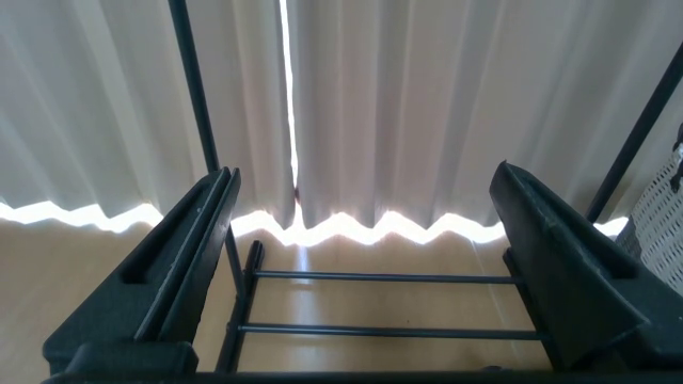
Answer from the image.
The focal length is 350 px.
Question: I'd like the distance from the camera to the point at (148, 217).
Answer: 1.122 meters from the camera.

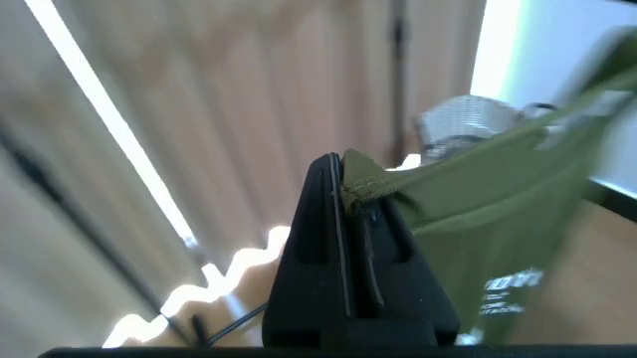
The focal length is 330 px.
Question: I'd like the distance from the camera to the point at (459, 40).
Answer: 1.270 meters from the camera.

